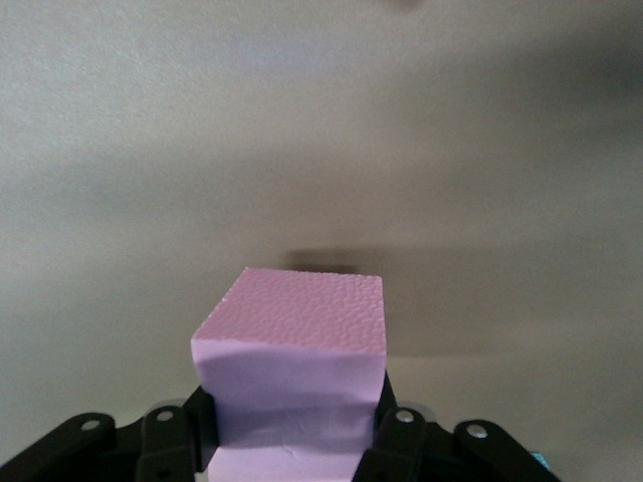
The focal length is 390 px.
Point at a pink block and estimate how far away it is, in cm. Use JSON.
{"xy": [288, 351], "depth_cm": 11.6}
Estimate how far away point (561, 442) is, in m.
0.233
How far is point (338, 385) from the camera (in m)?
0.119
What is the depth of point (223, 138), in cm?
17.0
